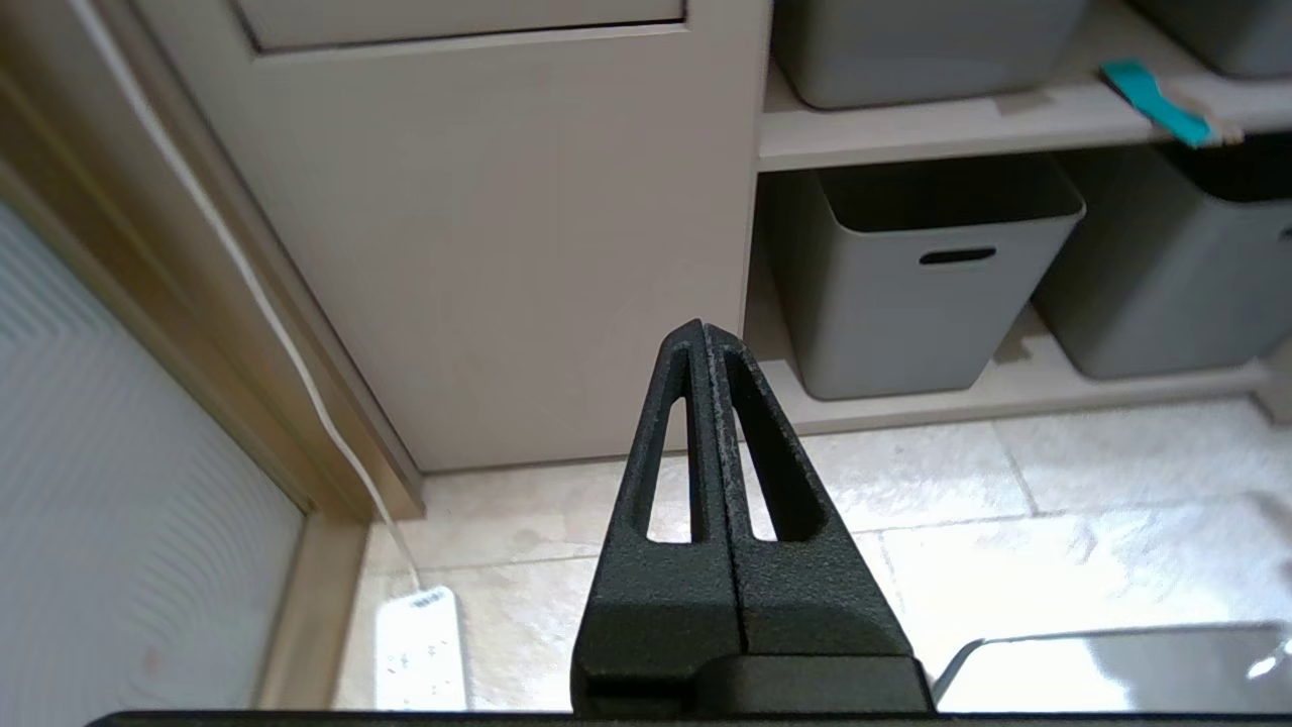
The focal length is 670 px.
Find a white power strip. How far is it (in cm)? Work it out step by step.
Position in the image: (419, 639)
Endpoints: (375, 649), (461, 649)
Apparent span = 461 − 375 = 86 px
True span ≈ 9.9 cm
Distance = focal length × true span ÷ apparent span = 670 × 9.9 ÷ 86 = 77.1 cm
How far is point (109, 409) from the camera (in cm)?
49.8
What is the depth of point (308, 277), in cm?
60.6
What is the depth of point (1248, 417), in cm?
88.7
